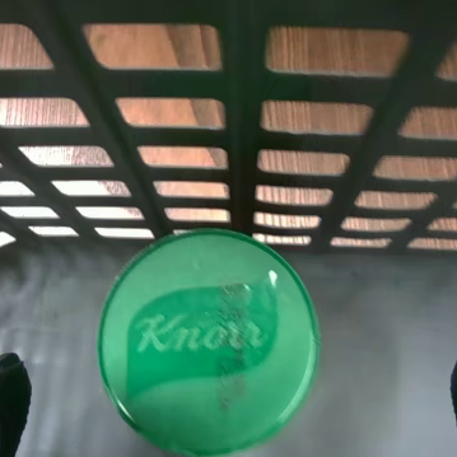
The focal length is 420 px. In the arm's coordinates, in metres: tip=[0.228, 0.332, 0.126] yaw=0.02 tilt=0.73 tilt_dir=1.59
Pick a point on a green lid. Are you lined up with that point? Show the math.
Green lid: at (209, 336)
Going straight down, the gripper lands at: (239, 371)
Offset right in the picture ≈ -0.009 m
Offset up in the picture ≈ 0.009 m
Picture right, in the arm's axes = (cos(yaw), sin(yaw)) = (cos(0.02), sin(0.02)) = (1.000, 0.020)
Picture up, in the arm's axes = (-sin(yaw), cos(yaw)) = (-0.020, 1.000)
Move = offset right × picture right + offset up × picture up = -0.009 × (1.000, 0.020) + 0.009 × (-0.020, 1.000) = (-0.009, 0.009) m
New position = tip + move = (0.228, 0.332) + (-0.009, 0.009) = (0.219, 0.341) m
Distance to move = √((-0.009)² + 0.009²) = 0.013 m
Lined up (within 0.02 m)? 0.013 < 0.02, so yes
